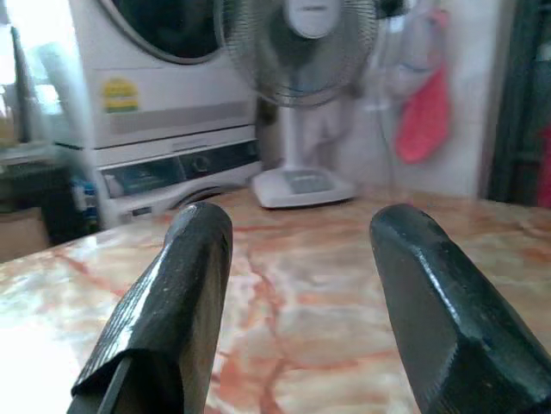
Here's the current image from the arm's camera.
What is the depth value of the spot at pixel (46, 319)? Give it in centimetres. 47 centimetres
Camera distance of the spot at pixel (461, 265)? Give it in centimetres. 7 centimetres
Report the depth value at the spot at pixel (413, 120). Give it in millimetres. 932 millimetres
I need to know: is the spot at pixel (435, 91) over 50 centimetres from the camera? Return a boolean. True
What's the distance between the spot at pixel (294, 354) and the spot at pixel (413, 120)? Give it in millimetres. 761 millimetres
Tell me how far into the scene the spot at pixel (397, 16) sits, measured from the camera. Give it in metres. 0.89 metres
